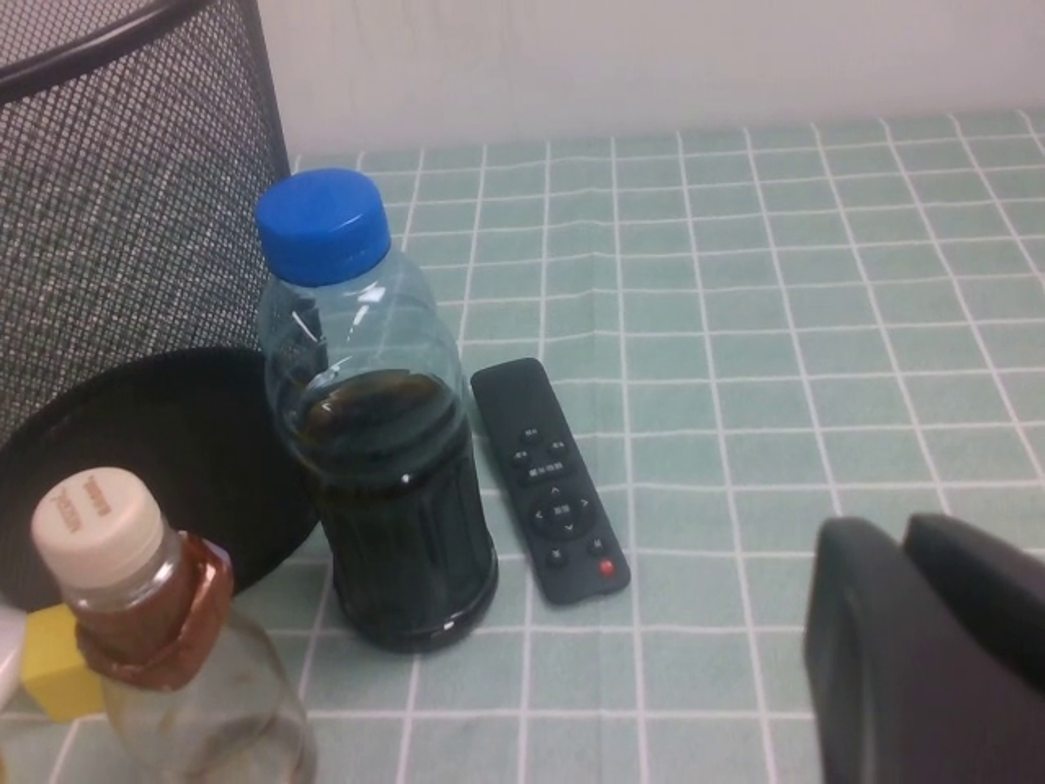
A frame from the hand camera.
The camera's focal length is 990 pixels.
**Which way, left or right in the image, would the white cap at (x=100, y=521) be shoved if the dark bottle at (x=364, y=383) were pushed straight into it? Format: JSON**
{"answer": "left"}

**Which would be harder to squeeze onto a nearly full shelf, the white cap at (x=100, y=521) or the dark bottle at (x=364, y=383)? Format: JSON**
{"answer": "the dark bottle"}

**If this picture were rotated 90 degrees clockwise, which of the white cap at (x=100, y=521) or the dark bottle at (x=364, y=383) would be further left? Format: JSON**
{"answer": "the white cap"}

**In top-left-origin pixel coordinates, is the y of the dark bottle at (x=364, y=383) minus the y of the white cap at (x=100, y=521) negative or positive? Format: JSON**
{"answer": "negative"}

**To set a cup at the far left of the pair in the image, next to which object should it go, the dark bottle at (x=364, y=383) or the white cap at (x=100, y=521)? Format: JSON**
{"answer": "the white cap"}

